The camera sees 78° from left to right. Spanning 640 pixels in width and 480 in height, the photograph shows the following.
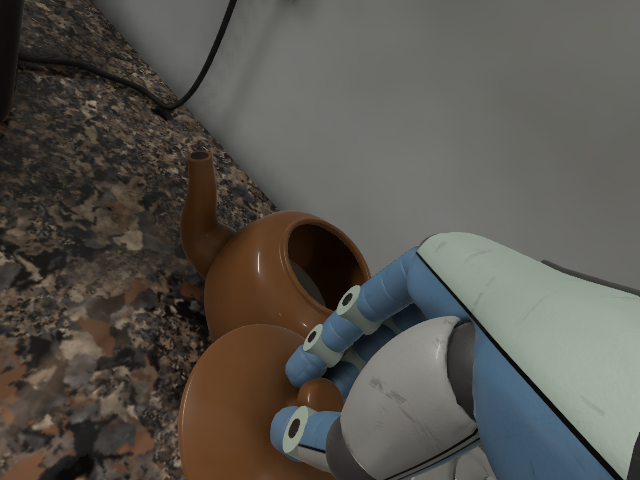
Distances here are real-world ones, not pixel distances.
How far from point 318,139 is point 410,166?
4.00 inches

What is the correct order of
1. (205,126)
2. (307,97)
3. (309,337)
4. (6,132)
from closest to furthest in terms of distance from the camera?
(309,337)
(6,132)
(307,97)
(205,126)

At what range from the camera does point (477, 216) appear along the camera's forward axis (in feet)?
1.235

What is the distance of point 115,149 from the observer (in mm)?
376

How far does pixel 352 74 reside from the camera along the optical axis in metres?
0.372

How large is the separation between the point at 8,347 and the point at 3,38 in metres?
0.179

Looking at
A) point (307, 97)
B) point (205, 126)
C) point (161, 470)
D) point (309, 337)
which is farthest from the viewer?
point (205, 126)

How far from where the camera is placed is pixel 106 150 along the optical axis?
0.369 meters

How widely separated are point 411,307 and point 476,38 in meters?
0.272

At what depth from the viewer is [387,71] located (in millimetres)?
357

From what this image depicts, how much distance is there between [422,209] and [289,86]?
0.611 ft

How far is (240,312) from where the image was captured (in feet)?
0.878

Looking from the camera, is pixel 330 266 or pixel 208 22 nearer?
pixel 330 266

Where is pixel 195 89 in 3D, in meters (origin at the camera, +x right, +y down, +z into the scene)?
(-0.135, -0.164, 0.427)

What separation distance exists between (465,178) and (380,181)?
83 mm

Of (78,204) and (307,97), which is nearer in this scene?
(78,204)

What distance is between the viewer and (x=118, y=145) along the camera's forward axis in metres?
0.381

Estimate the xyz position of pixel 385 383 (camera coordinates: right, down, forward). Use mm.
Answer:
(13, 29, 79)

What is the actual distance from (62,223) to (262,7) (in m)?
0.269

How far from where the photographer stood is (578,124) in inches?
12.22

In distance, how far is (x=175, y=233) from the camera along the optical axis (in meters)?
0.367

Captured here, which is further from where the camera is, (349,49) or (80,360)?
(349,49)

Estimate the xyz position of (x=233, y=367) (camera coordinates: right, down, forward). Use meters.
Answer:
(-0.034, 0.050, 0.153)
